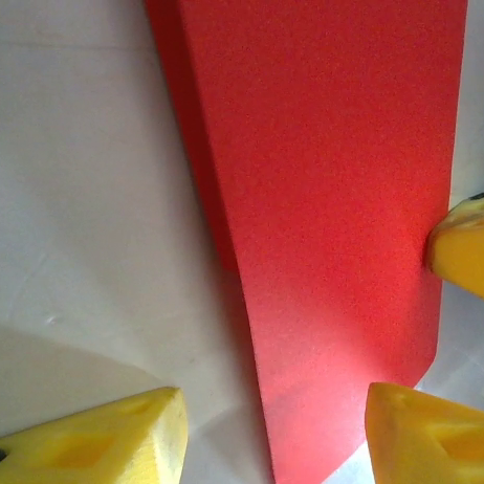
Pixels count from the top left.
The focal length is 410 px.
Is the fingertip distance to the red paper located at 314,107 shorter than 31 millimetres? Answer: No
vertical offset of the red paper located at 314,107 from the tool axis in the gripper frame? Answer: Up by 62 millimetres
